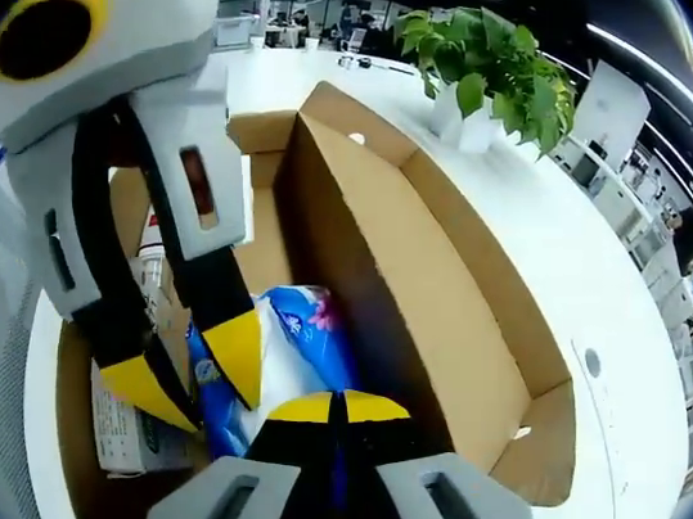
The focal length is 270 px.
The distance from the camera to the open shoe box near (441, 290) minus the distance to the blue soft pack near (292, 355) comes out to 2.1 centimetres.
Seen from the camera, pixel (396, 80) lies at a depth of 81.7 centimetres.
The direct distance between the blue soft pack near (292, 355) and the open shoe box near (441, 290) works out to 9.3 centimetres.
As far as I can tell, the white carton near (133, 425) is 7.2 centimetres from the camera.
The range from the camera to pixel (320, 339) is 14.0 centimetres.
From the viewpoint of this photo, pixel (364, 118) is 25.3 centimetres away.
